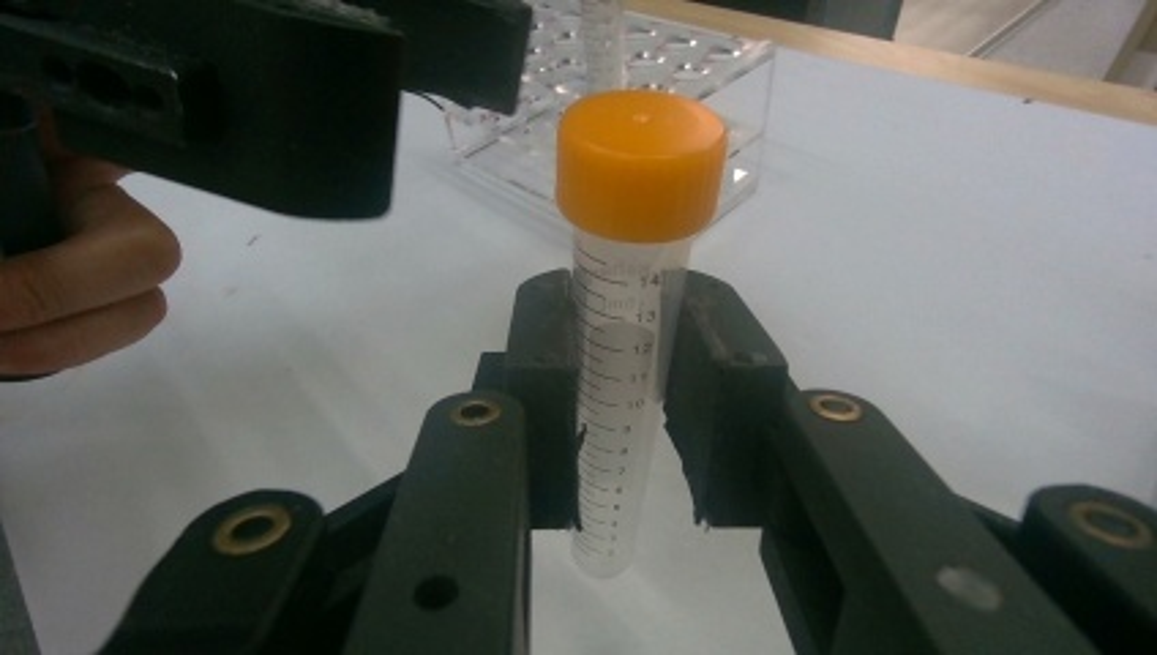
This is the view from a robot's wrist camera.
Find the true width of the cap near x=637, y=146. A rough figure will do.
2 cm
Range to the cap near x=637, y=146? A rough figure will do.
6 cm
